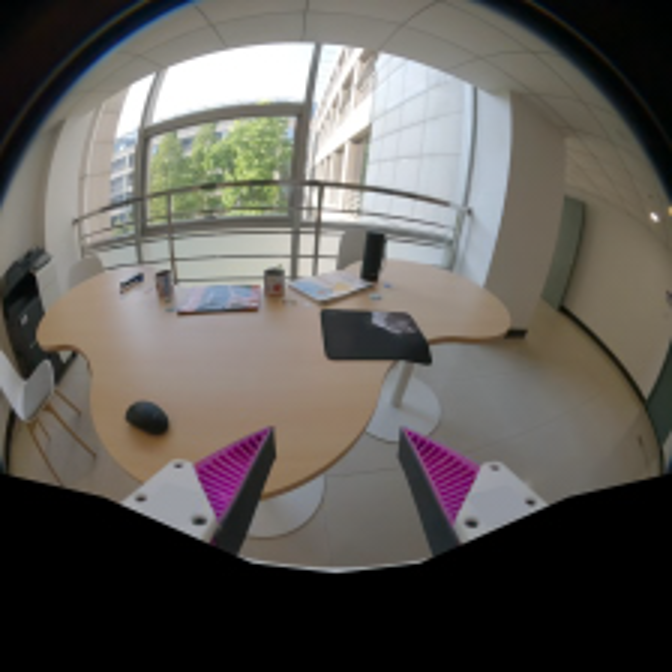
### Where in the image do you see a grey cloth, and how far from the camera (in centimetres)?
I can't find the grey cloth in this picture.

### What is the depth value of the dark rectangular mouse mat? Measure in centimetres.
~73 centimetres

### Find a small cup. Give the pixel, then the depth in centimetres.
[274, 283], 84 centimetres

